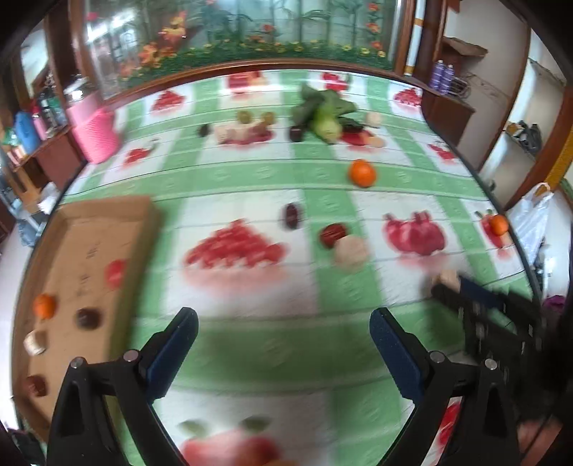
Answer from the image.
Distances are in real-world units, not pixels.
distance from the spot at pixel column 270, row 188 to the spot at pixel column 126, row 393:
23 centimetres
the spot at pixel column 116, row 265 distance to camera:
16 centimetres
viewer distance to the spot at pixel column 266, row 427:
12 centimetres
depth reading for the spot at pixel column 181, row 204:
23 centimetres
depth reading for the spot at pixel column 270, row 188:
24 centimetres
